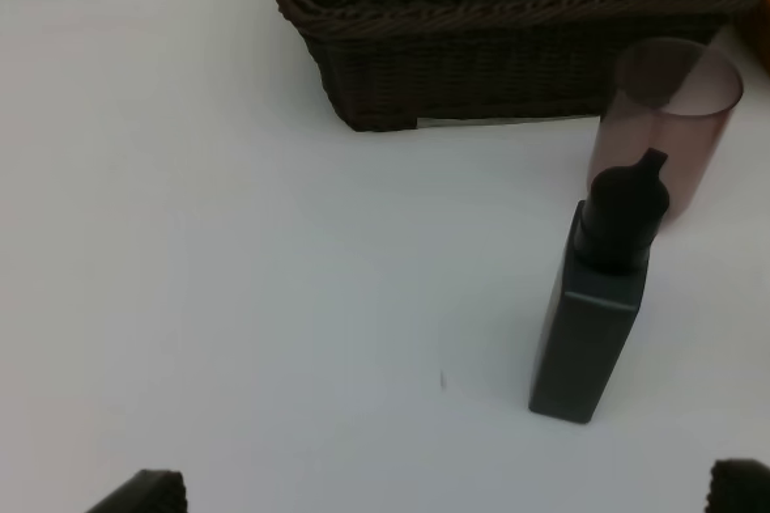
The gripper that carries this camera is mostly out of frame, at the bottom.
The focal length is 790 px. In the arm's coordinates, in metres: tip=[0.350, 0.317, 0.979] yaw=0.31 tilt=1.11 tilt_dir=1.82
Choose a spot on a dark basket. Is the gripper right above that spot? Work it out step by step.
Dark basket: at (408, 50)
Going straight down, the gripper lands: below the picture
Error right in the picture ≈ 0.006 m
Error up in the picture ≈ 0.357 m
Picture right, in the arm's axes = (cos(yaw), sin(yaw)) = (cos(0.31), sin(0.31)) = (0.952, 0.305)
Picture up, in the arm's axes = (-sin(yaw), cos(yaw)) = (-0.305, 0.952)
Move = error right × picture right + error up × picture up = 0.006 × (0.952, 0.305) + 0.357 × (-0.305, 0.952) = (-0.103, 0.342) m
Target = tip + move = (0.350, 0.317) + (-0.103, 0.342) = (0.247, 0.659) m
Distance to move = √((-0.103)² + 0.342²) = 0.357 m
Lined up (within 0.02 m)? 0.357 ≥ 0.02, so no
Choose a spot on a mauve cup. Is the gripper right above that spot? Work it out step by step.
Mauve cup: at (677, 92)
Going straight down, the gripper lands: below the picture
Error right in the picture ≈ 0.163 m
Error up in the picture ≈ 0.332 m
Picture right, in the arm's axes = (cos(yaw), sin(yaw)) = (cos(0.31), sin(0.31)) = (0.952, 0.305)
Picture up, in the arm's axes = (-sin(yaw), cos(yaw)) = (-0.305, 0.952)
Move = error right × picture right + error up × picture up = 0.163 × (0.952, 0.305) + 0.332 × (-0.305, 0.952) = (0.054, 0.366) m
Target = tip + move = (0.350, 0.317) + (0.054, 0.366) = (0.404, 0.683) m
Distance to move = √(0.054² + 0.366²) = 0.370 m
Lined up (within 0.02 m)? 0.370 ≥ 0.02, so no
